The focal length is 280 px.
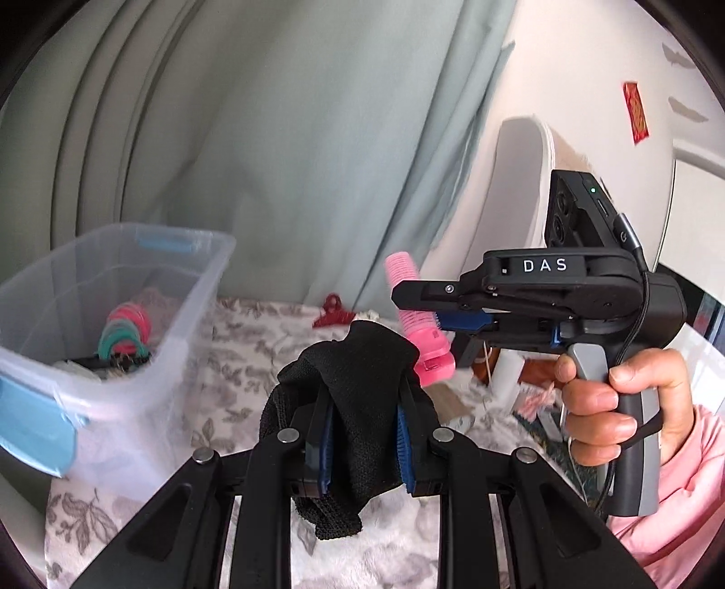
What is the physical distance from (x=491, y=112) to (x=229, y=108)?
0.531m

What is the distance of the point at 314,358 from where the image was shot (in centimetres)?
10.6

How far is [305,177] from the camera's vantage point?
16.24 inches

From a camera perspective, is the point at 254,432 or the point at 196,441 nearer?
the point at 196,441

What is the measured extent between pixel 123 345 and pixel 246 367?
0.179 m

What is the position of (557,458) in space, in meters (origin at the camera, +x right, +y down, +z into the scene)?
(0.433, 0.321, 0.430)

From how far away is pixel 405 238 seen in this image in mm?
520

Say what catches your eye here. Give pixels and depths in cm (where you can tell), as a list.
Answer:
- black knit cloth (358, 385): 9.7 cm
- clear plastic bin (113, 317)

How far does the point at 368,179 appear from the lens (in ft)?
1.417

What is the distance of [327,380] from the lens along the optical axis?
97 mm

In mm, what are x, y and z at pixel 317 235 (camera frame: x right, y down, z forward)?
(-75, -136, 479)

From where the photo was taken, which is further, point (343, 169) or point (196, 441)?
point (343, 169)

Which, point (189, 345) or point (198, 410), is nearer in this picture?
point (189, 345)

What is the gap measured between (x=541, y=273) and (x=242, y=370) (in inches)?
14.27

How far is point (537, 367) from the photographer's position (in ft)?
1.965

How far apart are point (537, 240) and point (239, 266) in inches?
21.61

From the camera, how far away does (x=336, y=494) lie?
83 mm

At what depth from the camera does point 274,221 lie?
0.441m
